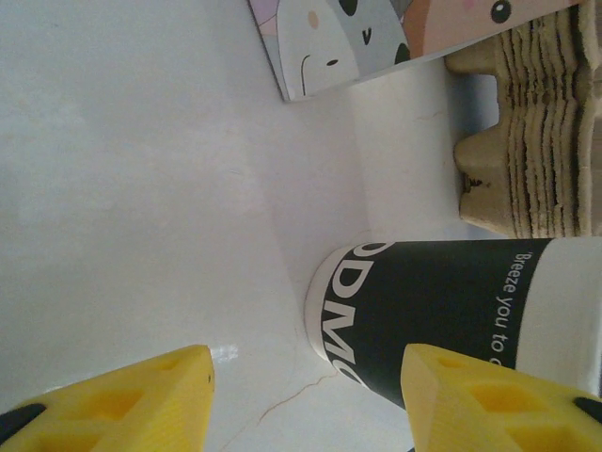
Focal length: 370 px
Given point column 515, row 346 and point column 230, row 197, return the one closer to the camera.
point column 515, row 346
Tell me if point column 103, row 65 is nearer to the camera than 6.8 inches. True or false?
true
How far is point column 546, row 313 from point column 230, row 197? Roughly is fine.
4 inches
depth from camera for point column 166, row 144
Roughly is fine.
5 inches
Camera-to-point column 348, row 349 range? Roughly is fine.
6 inches
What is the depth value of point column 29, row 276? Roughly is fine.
4 inches
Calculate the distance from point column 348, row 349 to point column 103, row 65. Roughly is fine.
5 inches
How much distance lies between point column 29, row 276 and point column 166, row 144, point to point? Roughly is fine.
2 inches
